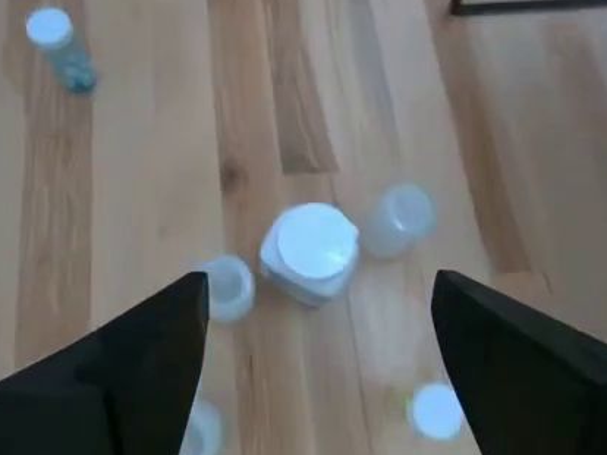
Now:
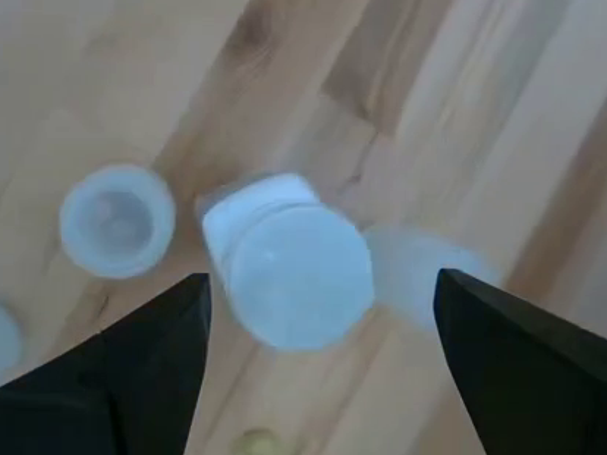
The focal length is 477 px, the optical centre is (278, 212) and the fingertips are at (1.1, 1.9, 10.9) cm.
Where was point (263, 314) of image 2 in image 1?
[316, 276]
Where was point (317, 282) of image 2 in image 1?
[328, 239]
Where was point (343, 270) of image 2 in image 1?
[336, 226]
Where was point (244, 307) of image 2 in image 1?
[307, 281]
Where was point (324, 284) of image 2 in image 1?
[332, 238]
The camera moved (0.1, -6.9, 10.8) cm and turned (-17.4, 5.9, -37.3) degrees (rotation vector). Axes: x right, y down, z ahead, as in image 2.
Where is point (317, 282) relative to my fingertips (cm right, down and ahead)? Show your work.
Same point in image 1: (328, 239)
Lens distortion: small
Without the rotation = (328, 239) rotated by (17.4, -5.9, 37.3) degrees = (302, 112)
Parallax in y = 112 - 282 = -170 px
Pixels from centre = 112 - 212 = -100 px
Depth = (focal length * move down - pixels from centre * move ahead) / parallax = (477 * (-6.9) - (-100) * 10.8) / (-170) = (-3291.3 - (-1080)) / (-170) = -2211.3 / (-170) = 13.0 cm
Right of the camera = (x - centre x) * depth / focal length = (317 - 278) * 13.0 / 477 = 1.1 cm
Down from the camera = (y - centre y) * depth / focal length = (282 - 212) * 13.0 / 477 = 1.9 cm
From the fingertips = (right, down, depth) - fingertips = (1.1, 1.9, 13.0) - (1.1, 1.9, 10.9) = (0.0, 0.0, 2.1) cm
Between the fingers? no
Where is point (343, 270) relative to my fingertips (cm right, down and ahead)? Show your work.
Same point in image 1: (336, 226)
Lens distortion: small
Without the rotation = (336, 226) rotated by (17.4, -5.9, 37.3) degrees = (316, 106)
Parallax in y = 106 - 270 = -164 px
Pixels from centre = 106 - 212 = -106 px
Depth = (focal length * move down - pixels from centre * move ahead) / parallax = (477 * (-6.9) - (-106) * 10.8) / (-164) = (-3291.3 - (-1144.8)) / (-164) = -2146.5 / (-164) = 13.1 cm
Right of the camera = (x - centre x) * depth / focal length = (343 - 278) * 13.1 / 477 = 1.8 cm
Down from the camera = (y - centre y) * depth / focal length = (270 - 212) * 13.1 / 477 = 1.6 cm
From the fingertips = (right, down, depth) - fingertips = (1.8, 1.6, 13.1) - (1.1, 1.9, 10.9) = (0.7, -0.3, 2.2) cm
Between the fingers? no
